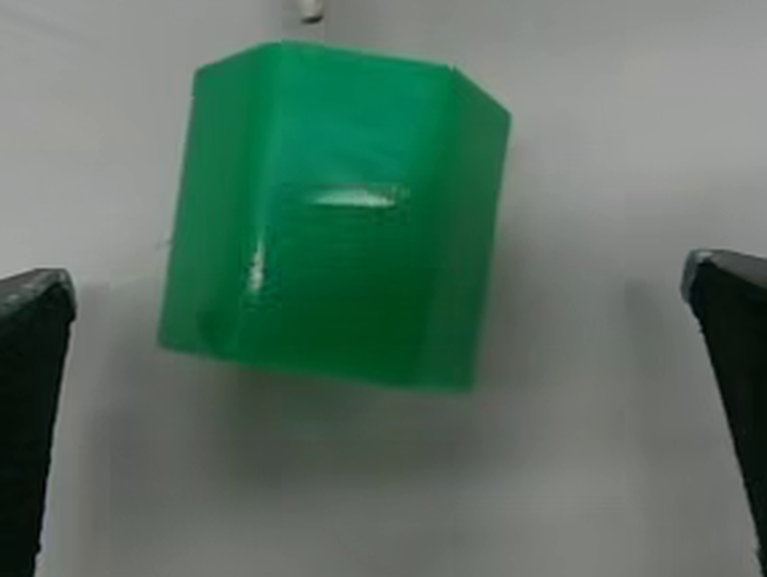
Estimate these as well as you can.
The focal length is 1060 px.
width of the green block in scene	3.0 centimeters
